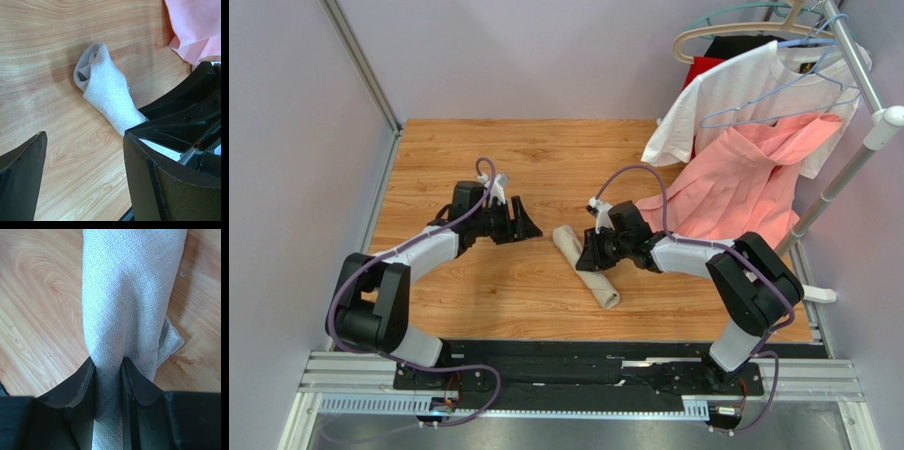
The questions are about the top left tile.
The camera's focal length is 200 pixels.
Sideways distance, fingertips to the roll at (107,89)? From here, 2.3 cm right.
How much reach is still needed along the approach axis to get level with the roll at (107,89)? Looks like 7.9 cm.
